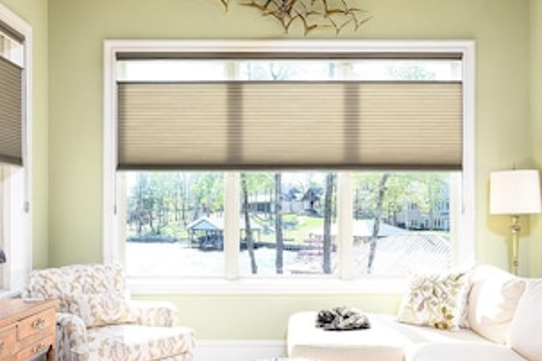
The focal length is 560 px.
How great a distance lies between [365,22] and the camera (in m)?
4.33

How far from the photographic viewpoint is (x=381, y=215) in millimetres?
4439

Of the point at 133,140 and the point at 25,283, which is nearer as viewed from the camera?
the point at 25,283

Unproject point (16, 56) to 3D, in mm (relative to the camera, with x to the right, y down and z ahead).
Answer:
(-1768, -861, 3976)

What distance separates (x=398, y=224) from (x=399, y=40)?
1.42 metres

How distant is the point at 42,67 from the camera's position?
168 inches

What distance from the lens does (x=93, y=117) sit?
14.3 ft

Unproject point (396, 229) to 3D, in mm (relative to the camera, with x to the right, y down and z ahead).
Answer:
(995, 394, 4437)

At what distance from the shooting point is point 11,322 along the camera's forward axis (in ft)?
8.63

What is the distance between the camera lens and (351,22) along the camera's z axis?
14.2 feet

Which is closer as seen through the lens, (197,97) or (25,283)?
(25,283)

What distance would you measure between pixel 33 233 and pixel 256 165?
1701mm

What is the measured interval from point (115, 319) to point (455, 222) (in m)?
2.65

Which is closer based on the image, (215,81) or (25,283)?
(25,283)

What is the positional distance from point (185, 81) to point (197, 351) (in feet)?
6.84

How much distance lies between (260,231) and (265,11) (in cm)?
170

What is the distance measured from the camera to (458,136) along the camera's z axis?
14.2 feet

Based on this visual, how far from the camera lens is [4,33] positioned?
374 cm

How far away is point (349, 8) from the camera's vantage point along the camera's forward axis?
170 inches

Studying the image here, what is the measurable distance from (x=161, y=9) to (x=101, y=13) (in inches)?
18.4

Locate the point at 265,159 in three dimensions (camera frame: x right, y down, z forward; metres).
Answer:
(-0.04, -0.15, 4.33)
